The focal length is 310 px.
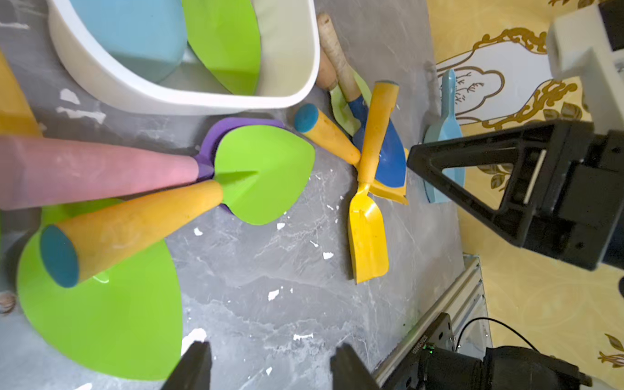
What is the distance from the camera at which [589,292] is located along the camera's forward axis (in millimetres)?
602

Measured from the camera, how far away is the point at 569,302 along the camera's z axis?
62.1cm

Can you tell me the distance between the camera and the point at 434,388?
0.406m

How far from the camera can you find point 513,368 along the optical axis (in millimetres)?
368

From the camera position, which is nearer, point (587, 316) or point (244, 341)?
point (244, 341)

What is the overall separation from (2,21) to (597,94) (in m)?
0.334

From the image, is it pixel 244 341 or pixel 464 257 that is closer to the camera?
pixel 244 341

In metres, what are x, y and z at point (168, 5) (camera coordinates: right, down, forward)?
(-0.095, -0.117, 0.186)

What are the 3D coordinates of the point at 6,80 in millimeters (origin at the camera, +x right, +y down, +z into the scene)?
(-133, -47, 112)

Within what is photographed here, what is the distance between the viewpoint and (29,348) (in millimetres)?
131

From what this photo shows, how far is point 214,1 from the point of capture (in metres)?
0.220

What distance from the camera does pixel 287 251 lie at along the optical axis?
0.273 meters

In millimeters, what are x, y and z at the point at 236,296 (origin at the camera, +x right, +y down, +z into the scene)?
(-59, 72, 228)

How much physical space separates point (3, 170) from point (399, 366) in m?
0.419

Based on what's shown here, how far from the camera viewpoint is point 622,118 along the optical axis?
19.6cm

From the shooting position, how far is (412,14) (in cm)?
54.0

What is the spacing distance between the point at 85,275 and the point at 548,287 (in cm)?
73.7

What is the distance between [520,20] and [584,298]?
1.497ft

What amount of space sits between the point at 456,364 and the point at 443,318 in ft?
0.312

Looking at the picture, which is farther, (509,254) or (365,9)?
(509,254)

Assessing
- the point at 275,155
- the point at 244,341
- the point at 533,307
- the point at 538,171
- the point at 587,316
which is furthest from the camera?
the point at 533,307

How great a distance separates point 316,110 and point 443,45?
50.3cm

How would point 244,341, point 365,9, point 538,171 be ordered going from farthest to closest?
point 365,9, point 244,341, point 538,171
